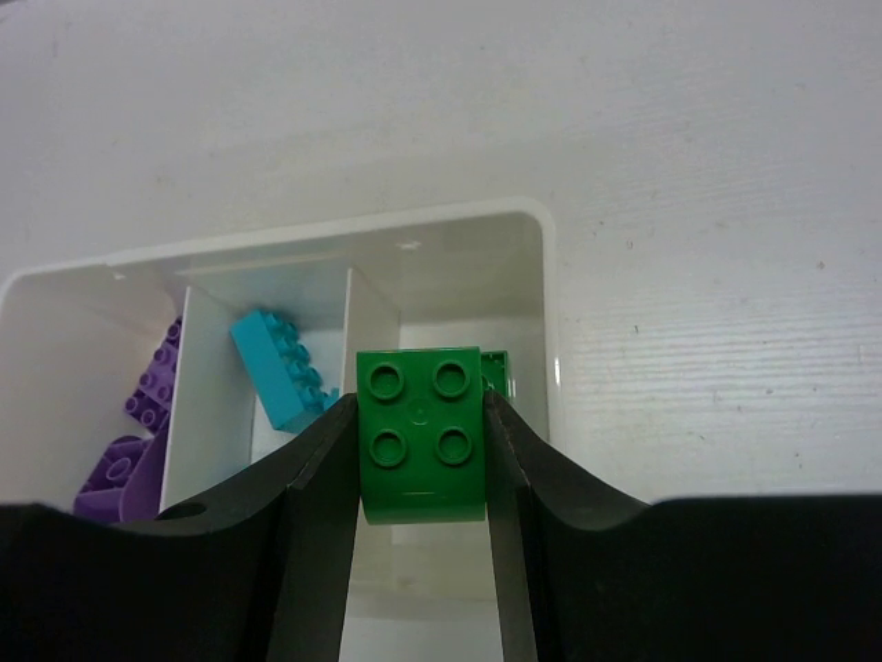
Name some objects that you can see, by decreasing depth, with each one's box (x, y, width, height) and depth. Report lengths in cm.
1. purple toy block: [124, 319, 57, 114], 31.2 cm
2. white divided bin: [0, 200, 560, 461], 29.1 cm
3. purple toy block: [73, 432, 94, 91], 27.4 cm
4. blue toy block: [230, 310, 109, 124], 26.4 cm

